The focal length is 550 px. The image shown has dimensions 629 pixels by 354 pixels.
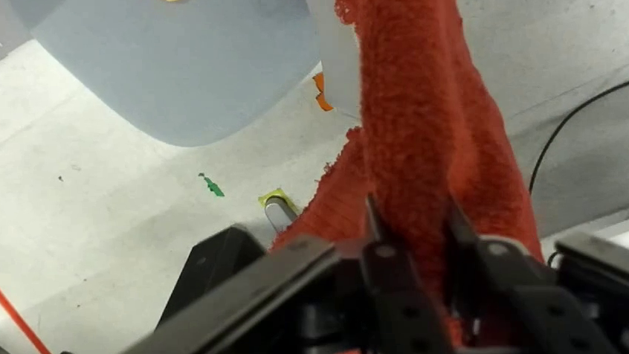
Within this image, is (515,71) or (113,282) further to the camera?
(113,282)

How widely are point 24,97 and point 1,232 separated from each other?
53.9 centimetres

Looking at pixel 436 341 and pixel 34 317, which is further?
pixel 34 317

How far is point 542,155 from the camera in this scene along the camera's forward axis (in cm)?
136.2

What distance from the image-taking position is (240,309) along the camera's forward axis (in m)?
0.10

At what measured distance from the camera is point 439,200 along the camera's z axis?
0.15 meters

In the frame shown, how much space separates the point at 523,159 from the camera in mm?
1379

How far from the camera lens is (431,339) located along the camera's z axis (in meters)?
0.09

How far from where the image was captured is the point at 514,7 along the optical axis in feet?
3.87

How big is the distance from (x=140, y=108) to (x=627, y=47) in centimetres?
103.8

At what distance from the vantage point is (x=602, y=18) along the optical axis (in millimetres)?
1171

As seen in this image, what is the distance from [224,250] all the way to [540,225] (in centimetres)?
87.9

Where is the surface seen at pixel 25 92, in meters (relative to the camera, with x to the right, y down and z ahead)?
(-0.773, -0.226, 1.468)

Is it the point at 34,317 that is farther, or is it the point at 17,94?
the point at 34,317

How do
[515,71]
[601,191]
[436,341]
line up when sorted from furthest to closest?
[601,191], [515,71], [436,341]

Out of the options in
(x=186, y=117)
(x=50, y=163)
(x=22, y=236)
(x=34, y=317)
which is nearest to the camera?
(x=186, y=117)

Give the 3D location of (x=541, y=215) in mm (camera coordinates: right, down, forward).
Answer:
(613, 103, 1466)

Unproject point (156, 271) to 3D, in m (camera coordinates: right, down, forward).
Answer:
(-0.511, 0.307, 1.775)

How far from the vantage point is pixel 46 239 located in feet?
5.76

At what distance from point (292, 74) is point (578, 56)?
73.4cm

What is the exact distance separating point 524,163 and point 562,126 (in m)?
0.13

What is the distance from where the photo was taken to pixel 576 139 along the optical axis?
1335mm

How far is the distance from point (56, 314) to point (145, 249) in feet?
1.70
